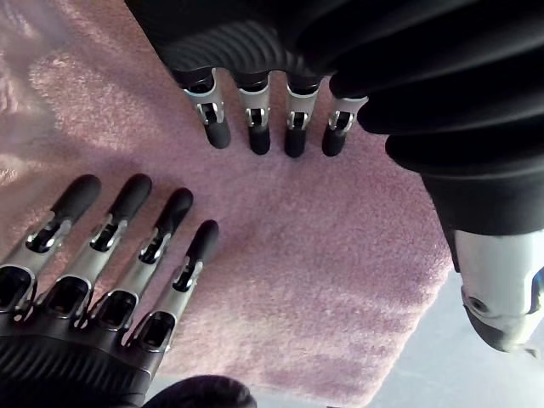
1. Tell me if pixel column 59, row 225 is nearer to the camera than 7 cm.
Options: Yes | No
No
2. Report the depth value at pixel column 529, row 273.
Options: 4 cm | 2 cm | 7 cm
7 cm
3. What's the depth to pixel column 472, row 233?
Options: 3 cm | 34 cm | 7 cm | 16 cm
7 cm
4. Pixel column 20, row 333 is how far from the camera?
Options: 11 cm | 15 cm | 8 cm | 21 cm
8 cm
5. Let me know the depth of pixel column 49, row 372.
Options: 4 cm | 7 cm | 22 cm | 12 cm
7 cm
6. Work out how far pixel column 484, row 199 is from the camera's viewpoint.
Options: 10 cm | 6 cm
6 cm
7. Depth of pixel column 446, row 208 from the viewer?
Options: 5 cm | 3 cm | 8 cm | 2 cm
8 cm
8. Calculate the distance from pixel column 49, row 372 to pixel column 446, row 208.
Options: 12 cm | 7 cm
12 cm
